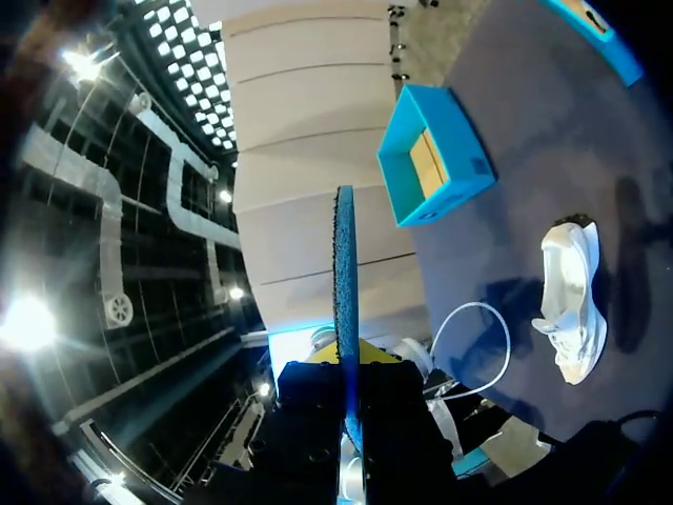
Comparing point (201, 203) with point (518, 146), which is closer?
point (518, 146)

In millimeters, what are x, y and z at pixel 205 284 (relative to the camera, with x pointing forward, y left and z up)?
(5077, 3987, -706)

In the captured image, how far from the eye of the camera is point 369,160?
1968 millimetres

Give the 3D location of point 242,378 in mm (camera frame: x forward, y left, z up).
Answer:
(5594, 3421, -3737)

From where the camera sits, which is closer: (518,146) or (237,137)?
(518,146)

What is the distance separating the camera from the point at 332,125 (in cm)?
201.4

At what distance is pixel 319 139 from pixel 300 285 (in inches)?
57.77

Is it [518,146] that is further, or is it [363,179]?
[363,179]

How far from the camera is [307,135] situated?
201.3 centimetres

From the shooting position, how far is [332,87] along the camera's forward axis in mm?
1801

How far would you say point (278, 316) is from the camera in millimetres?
1969

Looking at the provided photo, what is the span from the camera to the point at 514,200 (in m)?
0.37

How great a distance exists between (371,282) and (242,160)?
5.829 feet

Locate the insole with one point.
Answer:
(346, 274)

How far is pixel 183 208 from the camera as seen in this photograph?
425.8 cm

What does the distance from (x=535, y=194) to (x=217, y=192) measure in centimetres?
684.5

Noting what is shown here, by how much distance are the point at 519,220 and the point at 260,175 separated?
2.03m

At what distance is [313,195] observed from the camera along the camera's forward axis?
182.3 cm
